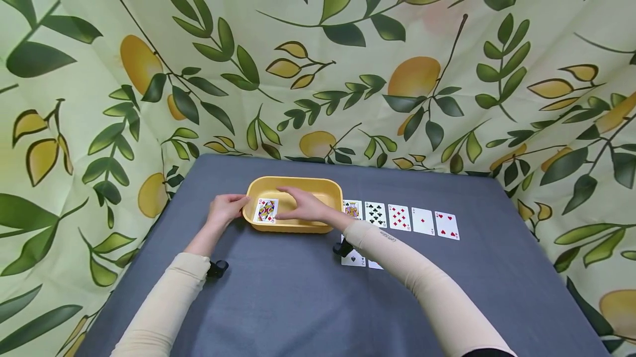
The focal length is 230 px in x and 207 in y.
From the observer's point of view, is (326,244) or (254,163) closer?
(326,244)

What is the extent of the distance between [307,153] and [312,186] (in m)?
0.14

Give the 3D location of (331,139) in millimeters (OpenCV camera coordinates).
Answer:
(43, -128, 676)

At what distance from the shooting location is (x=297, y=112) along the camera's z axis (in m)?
0.60

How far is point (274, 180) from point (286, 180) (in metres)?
0.04

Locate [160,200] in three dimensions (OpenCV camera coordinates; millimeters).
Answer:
(-387, 58, 570)

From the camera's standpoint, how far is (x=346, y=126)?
2.058 feet

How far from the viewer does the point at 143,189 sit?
1.630 ft

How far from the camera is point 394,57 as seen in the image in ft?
1.54

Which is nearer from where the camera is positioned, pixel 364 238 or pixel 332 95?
pixel 364 238

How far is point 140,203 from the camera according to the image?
0.50 m

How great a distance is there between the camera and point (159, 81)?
1.704 feet

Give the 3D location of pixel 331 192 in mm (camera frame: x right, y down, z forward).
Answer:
(40, 41, 633)

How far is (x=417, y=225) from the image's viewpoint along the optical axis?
624 millimetres

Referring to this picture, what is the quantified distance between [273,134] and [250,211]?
0.26 m

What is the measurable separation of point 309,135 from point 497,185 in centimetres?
63.1

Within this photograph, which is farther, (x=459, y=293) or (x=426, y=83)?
(x=426, y=83)

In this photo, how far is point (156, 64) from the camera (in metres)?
0.50

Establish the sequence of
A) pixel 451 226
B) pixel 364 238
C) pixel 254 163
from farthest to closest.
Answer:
pixel 254 163, pixel 451 226, pixel 364 238

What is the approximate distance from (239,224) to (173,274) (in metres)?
0.23

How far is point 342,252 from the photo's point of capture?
1.590 ft

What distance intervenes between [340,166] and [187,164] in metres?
0.47

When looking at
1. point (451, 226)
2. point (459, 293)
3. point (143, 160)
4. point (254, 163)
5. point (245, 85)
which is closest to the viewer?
point (459, 293)
